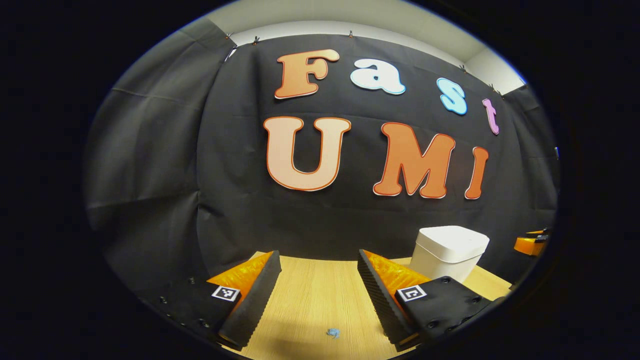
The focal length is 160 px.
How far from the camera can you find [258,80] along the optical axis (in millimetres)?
580

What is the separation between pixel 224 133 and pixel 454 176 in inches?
40.38

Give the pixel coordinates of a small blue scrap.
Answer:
(333,332)

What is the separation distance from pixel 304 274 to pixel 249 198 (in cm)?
42.0

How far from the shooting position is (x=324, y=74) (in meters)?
0.55

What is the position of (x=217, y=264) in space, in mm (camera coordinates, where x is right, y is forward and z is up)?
(-440, 499, -397)

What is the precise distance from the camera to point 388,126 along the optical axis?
53.6 cm

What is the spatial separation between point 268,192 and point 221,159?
0.25 meters

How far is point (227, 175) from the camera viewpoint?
0.57 metres

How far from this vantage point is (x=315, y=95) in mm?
556

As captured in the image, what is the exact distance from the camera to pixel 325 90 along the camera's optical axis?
55.2cm

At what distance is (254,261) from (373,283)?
0.10 meters

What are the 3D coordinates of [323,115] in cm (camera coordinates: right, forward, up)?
(1.6, 55.8, 29.5)

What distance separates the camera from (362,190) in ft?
1.89

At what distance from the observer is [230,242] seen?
1.854 feet

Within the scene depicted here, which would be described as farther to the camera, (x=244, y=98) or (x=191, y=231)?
(x=244, y=98)
